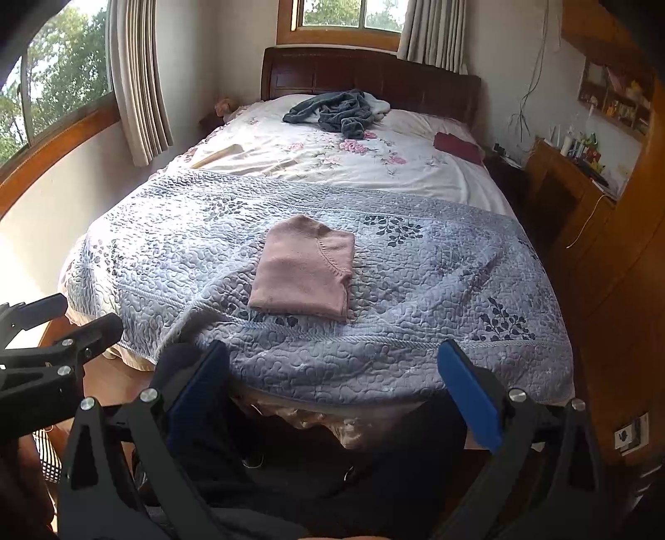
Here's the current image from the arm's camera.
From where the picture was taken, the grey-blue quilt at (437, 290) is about 604 millimetres away.
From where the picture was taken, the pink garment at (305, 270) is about 586 millimetres away.
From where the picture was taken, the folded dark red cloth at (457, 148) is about 1374 millimetres away.
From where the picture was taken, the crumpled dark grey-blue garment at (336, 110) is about 1413 millimetres away.
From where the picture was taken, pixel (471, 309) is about 579 millimetres away.
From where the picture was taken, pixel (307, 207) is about 883 millimetres away.
